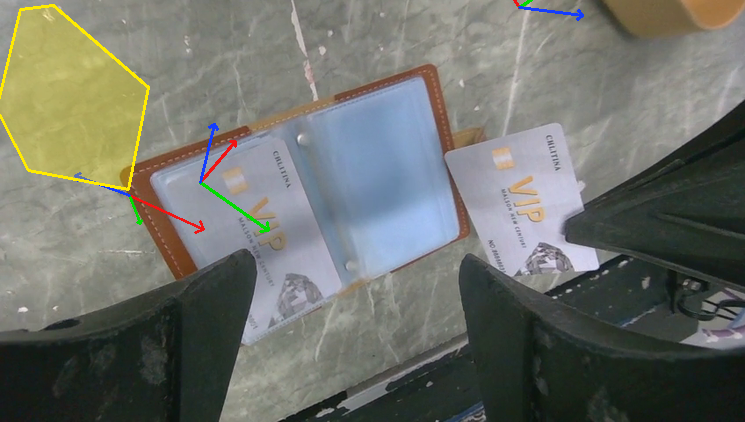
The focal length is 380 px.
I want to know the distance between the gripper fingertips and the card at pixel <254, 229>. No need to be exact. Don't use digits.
fifty-seven millimetres

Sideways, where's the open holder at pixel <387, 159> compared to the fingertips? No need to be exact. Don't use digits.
right by thirteen millimetres

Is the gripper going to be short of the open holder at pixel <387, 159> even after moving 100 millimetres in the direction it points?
no

